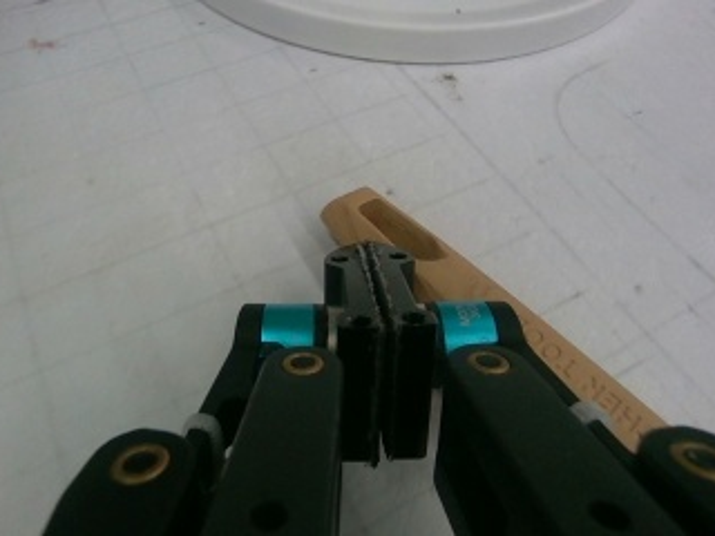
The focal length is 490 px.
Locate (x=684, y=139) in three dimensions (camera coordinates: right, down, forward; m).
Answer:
(0.096, -0.038, 0.151)

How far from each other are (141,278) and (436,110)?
0.324 ft

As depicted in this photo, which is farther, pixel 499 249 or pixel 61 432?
pixel 499 249

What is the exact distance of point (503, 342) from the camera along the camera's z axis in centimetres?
7.4

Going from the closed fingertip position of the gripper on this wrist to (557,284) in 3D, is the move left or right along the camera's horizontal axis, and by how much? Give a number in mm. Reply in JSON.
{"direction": "right", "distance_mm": 49}

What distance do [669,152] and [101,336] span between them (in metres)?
0.161

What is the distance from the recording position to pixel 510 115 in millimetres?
152

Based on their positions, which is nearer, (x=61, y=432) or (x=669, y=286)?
(x=61, y=432)

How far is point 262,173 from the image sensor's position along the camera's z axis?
0.133m

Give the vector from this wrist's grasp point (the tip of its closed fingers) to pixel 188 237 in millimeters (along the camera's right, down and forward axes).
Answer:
(-42, -14, 8)

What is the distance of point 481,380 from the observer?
6.3 centimetres

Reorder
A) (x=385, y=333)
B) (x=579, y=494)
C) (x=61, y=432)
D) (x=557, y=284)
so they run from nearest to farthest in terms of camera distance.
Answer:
(x=579, y=494) → (x=385, y=333) → (x=61, y=432) → (x=557, y=284)

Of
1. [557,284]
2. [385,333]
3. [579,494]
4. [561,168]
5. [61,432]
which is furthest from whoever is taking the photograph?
[561,168]

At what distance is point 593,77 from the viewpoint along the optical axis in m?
0.164

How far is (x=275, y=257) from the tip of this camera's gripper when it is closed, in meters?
0.022

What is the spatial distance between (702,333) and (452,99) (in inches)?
3.59

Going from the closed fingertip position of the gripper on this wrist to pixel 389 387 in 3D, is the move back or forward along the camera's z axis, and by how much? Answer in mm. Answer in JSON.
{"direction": "back", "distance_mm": 39}

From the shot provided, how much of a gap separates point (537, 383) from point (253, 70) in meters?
0.134

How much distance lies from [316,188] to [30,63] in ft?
0.358

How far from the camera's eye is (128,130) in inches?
5.44

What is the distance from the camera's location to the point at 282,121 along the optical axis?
0.144 meters

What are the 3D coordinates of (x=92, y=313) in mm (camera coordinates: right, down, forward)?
(-62, 11, 108)

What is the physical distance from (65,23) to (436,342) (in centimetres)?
17.6

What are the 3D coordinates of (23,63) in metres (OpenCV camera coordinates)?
(-0.111, -0.068, 0.151)

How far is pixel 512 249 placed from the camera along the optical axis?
0.126 m

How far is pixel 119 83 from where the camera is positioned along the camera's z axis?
0.148 meters

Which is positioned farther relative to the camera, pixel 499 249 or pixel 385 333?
pixel 499 249
